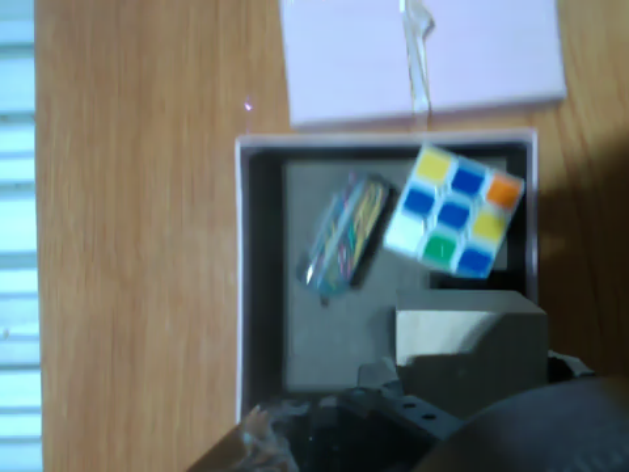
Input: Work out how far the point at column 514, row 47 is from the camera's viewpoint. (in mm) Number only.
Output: 312
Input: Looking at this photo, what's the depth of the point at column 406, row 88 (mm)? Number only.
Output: 320
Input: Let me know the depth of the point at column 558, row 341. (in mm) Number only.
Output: 338
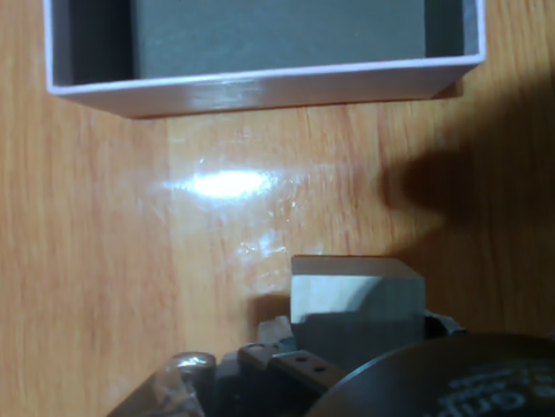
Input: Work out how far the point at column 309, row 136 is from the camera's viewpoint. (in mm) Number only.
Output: 245
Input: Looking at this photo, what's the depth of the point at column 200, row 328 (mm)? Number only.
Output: 250
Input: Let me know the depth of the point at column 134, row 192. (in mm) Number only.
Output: 250
